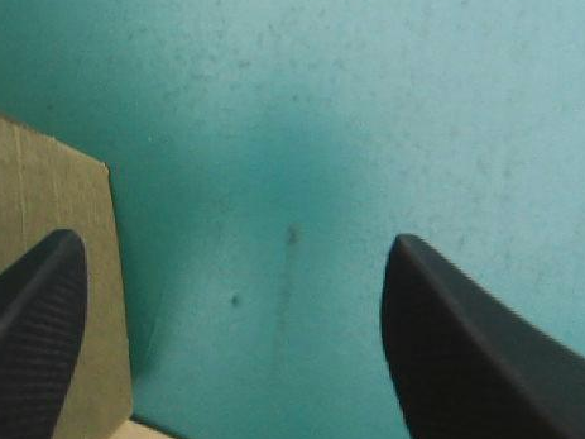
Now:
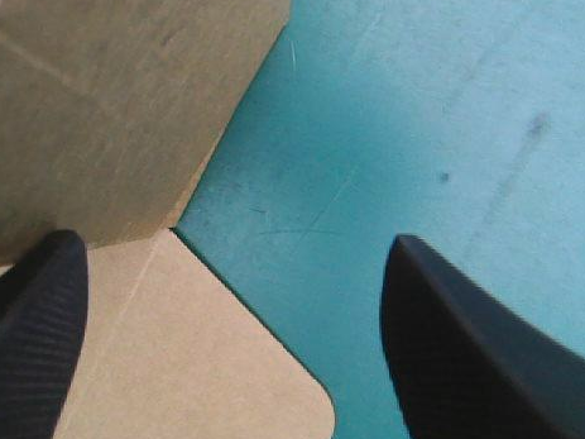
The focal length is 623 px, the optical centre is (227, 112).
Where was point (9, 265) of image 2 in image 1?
on the gripper
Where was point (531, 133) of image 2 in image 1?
[289, 244]
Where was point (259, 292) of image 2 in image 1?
out of view
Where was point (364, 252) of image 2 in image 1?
[187, 392]
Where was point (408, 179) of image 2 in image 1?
[204, 314]
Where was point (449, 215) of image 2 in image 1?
[247, 336]
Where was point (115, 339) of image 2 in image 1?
out of view
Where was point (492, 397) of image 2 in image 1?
on the gripper
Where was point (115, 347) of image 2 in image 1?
out of view
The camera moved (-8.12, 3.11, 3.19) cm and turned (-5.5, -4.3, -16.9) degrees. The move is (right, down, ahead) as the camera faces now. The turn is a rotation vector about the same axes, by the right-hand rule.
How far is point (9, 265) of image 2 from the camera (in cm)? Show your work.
In image 1: it moves with the camera, so can't triangulate
Estimated depth: about 11.4 cm
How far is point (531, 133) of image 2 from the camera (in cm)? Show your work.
In image 1: (289, 244)
Lens distortion: small
Without the rotation = (289, 244) rotated by (5.5, 4.3, 16.9) degrees = (302, 203)
Parallax in x = 302 - 531 = -229 px
Pixels from centre = 302 - 227 = 75 px
Depth = (focal length * move right - pixels from centre * move ahead) / parallax = (623 * (-8.12) - 75 * 3.19) / (-229) = (-5058.76 - 239.25) / (-229) = -5298.01 / (-229) = 23.1 cm
